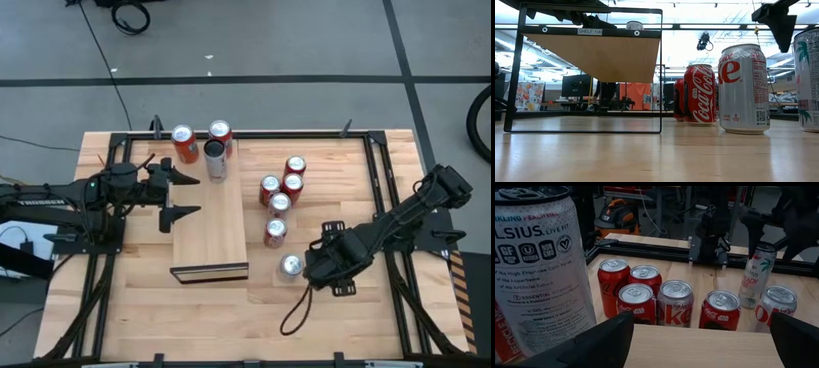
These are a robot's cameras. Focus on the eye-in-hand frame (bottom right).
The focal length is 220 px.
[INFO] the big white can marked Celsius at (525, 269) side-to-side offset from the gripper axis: Left by 9.7 centimeters.
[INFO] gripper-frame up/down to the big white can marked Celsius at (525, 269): Up by 2.4 centimeters.
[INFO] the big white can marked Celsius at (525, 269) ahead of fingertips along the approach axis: 1.5 centimeters.
